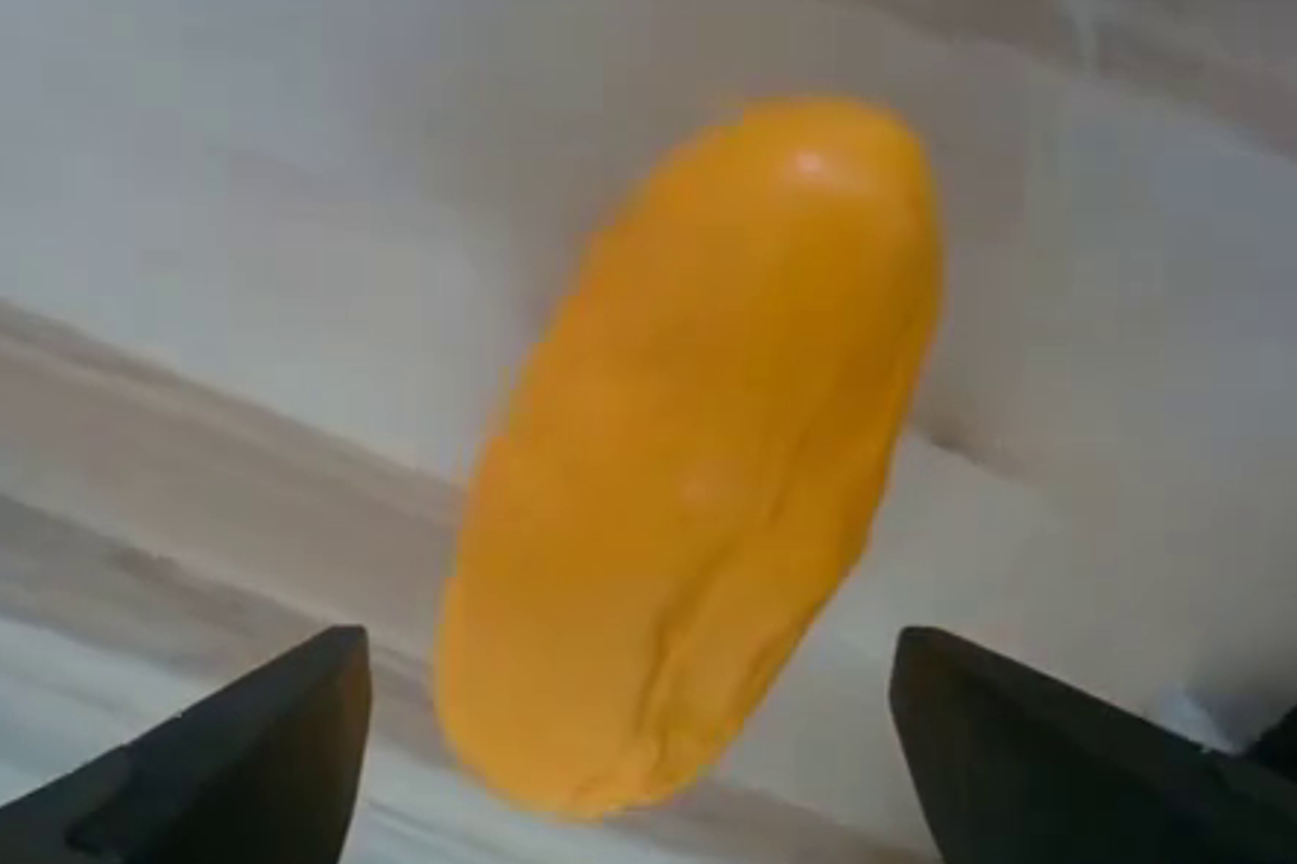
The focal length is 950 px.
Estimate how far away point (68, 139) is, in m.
0.15
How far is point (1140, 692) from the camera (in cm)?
17.3
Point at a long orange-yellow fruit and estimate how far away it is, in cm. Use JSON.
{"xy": [683, 467], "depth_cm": 10.6}
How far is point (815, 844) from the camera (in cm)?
20.8
